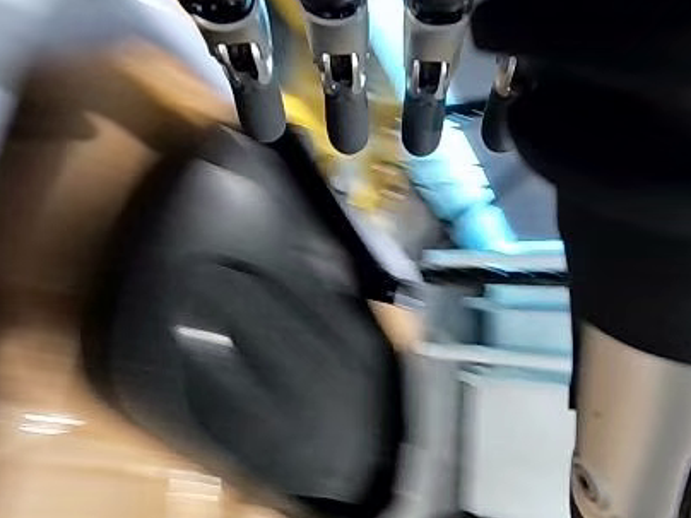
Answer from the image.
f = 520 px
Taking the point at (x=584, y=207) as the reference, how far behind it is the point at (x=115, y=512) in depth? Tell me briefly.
Close to 116 mm.

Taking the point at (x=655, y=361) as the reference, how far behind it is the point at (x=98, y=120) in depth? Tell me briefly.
Close to 129 mm.

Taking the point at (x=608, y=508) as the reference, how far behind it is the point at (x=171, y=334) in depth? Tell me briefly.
Close to 112 mm.

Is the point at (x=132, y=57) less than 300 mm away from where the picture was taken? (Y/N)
Y

